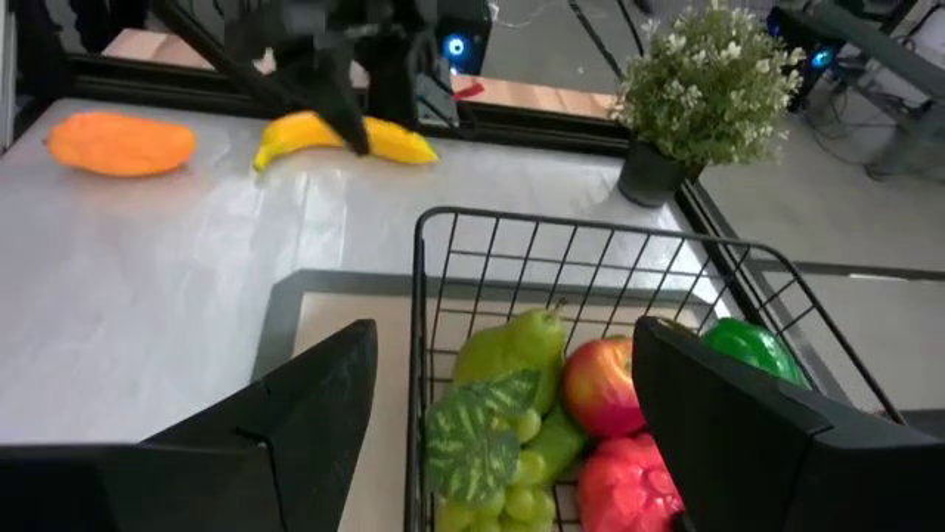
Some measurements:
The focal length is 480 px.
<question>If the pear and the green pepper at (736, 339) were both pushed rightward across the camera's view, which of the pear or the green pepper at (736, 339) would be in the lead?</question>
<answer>The green pepper.</answer>
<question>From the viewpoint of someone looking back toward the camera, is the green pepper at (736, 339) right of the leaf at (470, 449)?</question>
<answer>No.</answer>
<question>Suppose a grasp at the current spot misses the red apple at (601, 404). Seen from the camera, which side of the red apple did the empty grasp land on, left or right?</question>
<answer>Left.</answer>
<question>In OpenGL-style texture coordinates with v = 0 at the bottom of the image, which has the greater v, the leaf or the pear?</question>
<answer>The pear.</answer>
